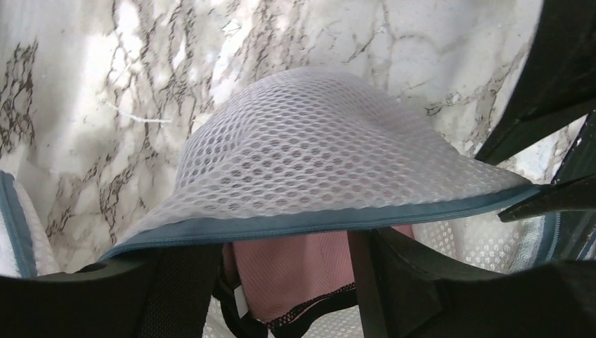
[request] Could you check which is nearer to the camera, the spot at (452, 189) or the spot at (478, 140)?
A: the spot at (452, 189) B: the spot at (478, 140)
[reply] A
[request] Could you check which is nearer to the camera, the spot at (565, 110) or the spot at (351, 212)?
A: the spot at (565, 110) B: the spot at (351, 212)
[reply] B
[request] Could you check which is nearer to the camera, the spot at (494, 171) or the spot at (566, 67)?
A: the spot at (566, 67) B: the spot at (494, 171)
[reply] A
[request] Find the real distance, not the image one, between the spot at (566, 67) and the spot at (351, 212).
A: 17.6cm B: 11.8cm C: 7.9cm D: 5.3cm
[reply] C
[request] Can you estimate how far the spot at (494, 171) is from the spot at (452, 189)?
A: 1.5cm B: 2.7cm
[reply] B
